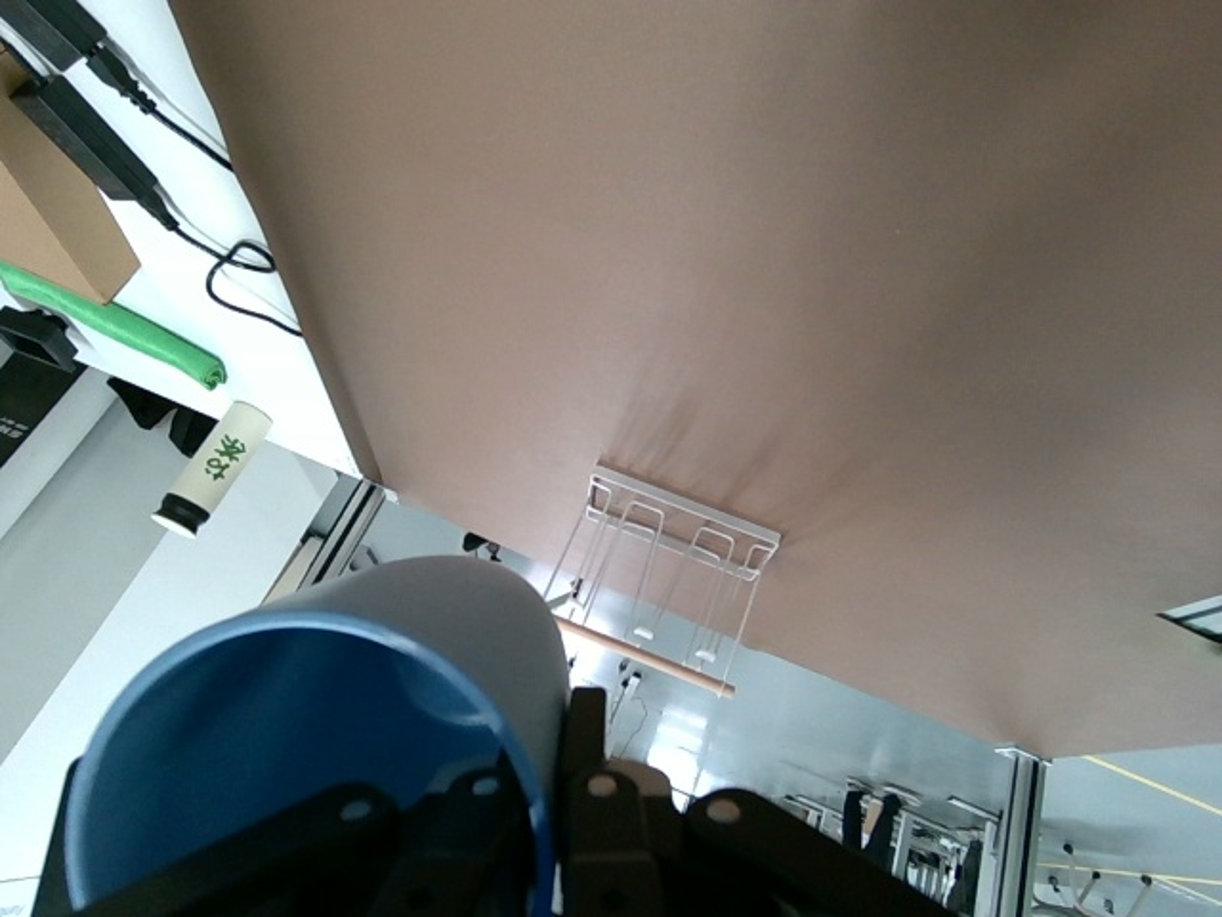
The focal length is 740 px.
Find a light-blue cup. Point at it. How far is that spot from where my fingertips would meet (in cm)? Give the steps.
Where the fingertips would meet: pixel (567, 730), depth ~ 16.4 cm
Light-blue cup: pixel (392, 677), depth ~ 19.4 cm
Forward = object depth - fingertip depth = 19.4 - 16.4 = 3.0 cm
Right of the fingertips ~ -4.8 cm
Down from the fingertips ~ -0.3 cm
Distance = sqrt(forward**2 + right**2 + down**2) = sqrt(3.0**2 + (-4.8)**2 + (-0.3)**2) = 5.7 cm
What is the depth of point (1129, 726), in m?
0.920
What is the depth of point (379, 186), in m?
0.581
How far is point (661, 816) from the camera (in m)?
0.116
